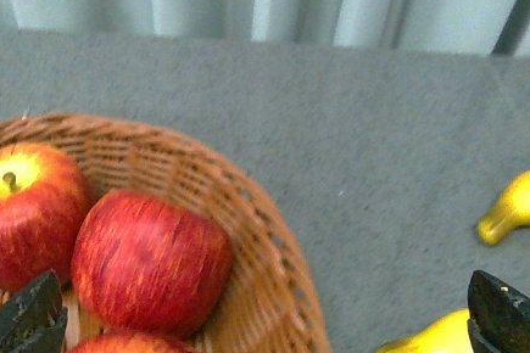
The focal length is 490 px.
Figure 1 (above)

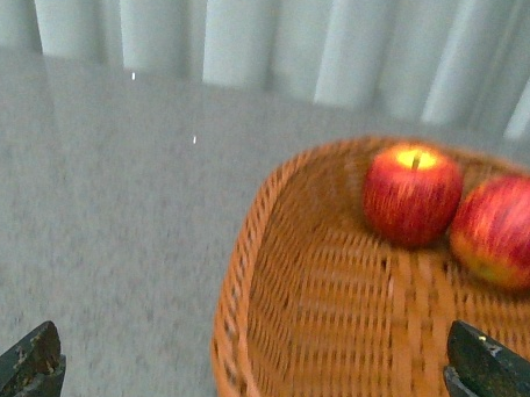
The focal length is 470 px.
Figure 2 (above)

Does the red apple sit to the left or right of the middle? right
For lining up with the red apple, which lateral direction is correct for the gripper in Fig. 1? left
